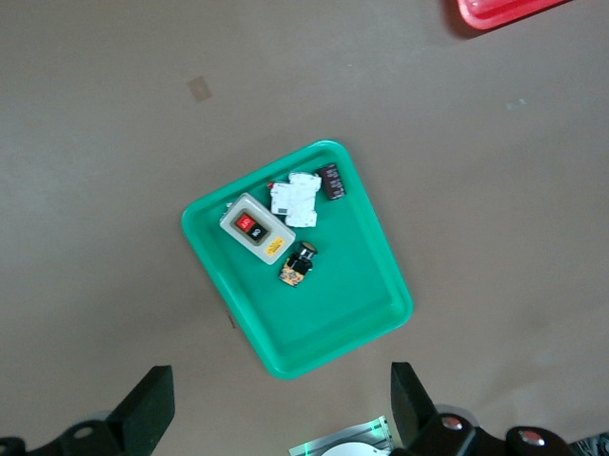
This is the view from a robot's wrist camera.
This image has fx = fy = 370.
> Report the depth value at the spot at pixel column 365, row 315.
around 63.0 cm
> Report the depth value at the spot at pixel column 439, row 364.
around 67.9 cm
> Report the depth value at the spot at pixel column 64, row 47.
around 48.4 cm
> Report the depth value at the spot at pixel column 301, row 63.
around 52.3 cm
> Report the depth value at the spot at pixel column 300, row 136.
around 54.8 cm
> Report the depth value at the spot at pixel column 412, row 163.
around 57.9 cm
